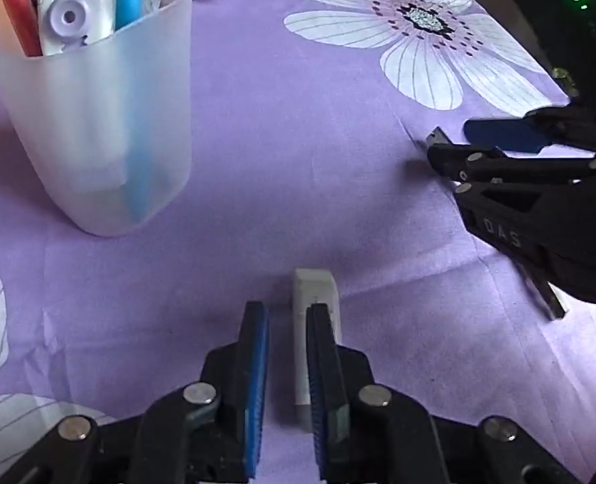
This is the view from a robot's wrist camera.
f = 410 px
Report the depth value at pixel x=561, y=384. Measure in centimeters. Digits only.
16.1
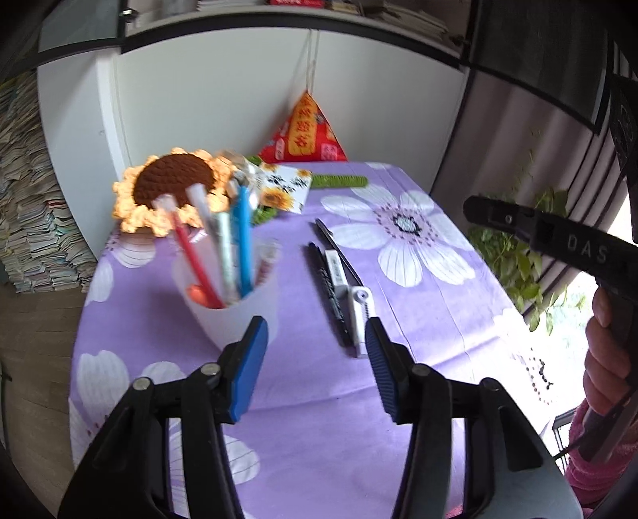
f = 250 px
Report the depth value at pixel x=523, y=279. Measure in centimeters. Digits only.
50.2
